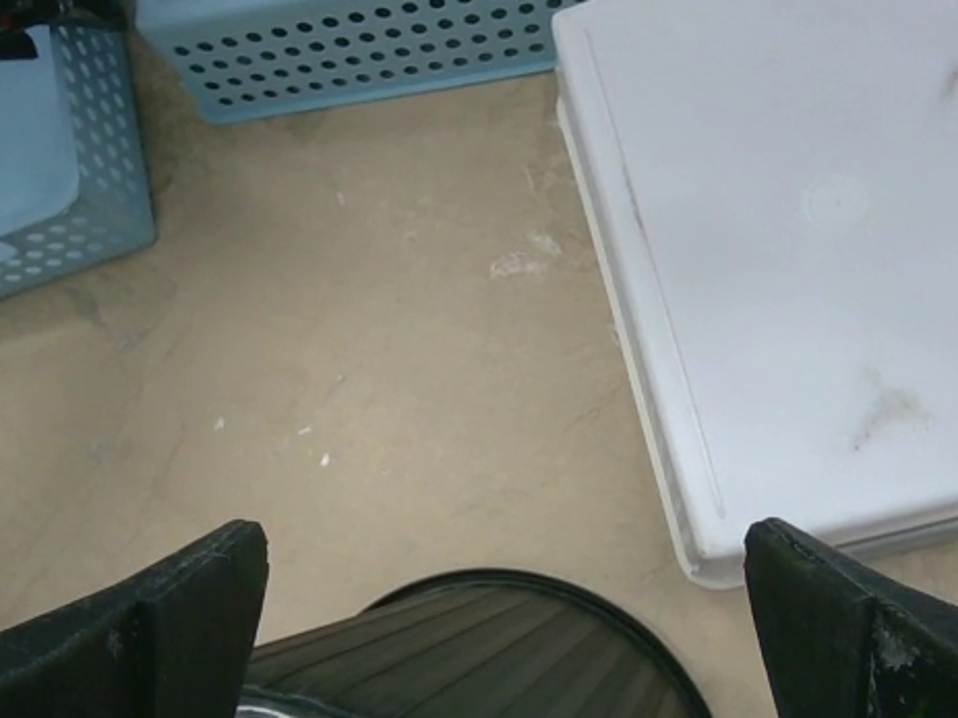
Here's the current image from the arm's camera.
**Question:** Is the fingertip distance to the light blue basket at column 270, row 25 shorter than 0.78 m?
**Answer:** Yep.

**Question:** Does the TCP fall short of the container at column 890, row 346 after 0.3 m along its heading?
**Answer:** Nope.

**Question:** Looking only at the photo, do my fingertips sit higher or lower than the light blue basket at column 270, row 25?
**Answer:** Lower.

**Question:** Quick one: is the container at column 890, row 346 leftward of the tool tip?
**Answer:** Nope.

